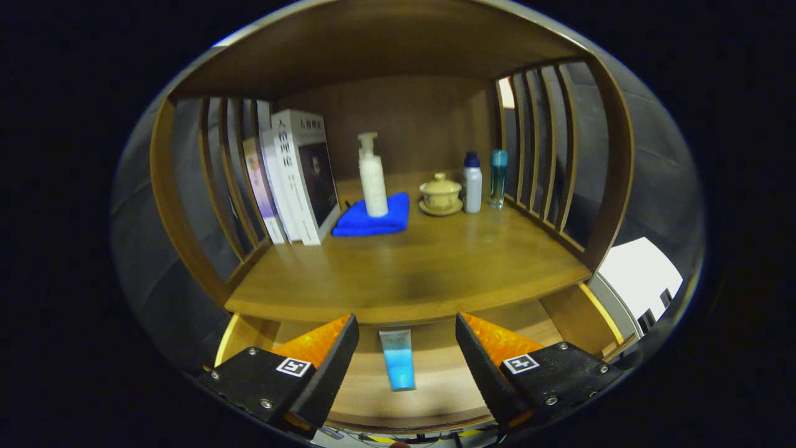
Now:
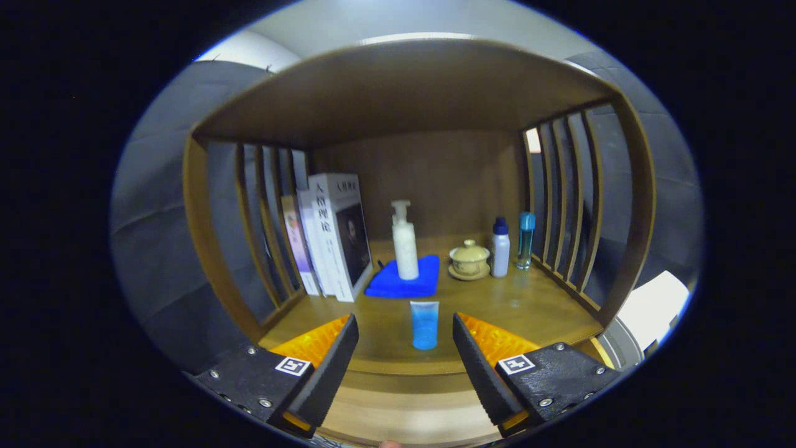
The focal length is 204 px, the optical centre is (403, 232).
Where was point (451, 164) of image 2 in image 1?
[419, 104]
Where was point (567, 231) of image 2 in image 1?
[542, 170]
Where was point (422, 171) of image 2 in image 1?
[389, 110]
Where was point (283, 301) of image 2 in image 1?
[247, 254]
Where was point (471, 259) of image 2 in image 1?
[442, 192]
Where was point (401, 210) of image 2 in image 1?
[367, 142]
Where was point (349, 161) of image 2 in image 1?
[313, 105]
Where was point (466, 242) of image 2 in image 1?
[437, 176]
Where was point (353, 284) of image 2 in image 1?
[319, 225]
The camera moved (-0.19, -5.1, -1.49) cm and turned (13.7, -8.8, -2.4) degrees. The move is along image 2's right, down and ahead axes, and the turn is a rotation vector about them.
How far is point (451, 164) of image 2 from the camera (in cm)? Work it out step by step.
Same point in image 1: (419, 104)
Lens distortion: too large to triangulate
Depth by eye ≈ 45.1 cm
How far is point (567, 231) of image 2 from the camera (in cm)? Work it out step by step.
Same point in image 1: (542, 170)
Lens distortion: too large to triangulate
Depth by eye ≈ 29.3 cm
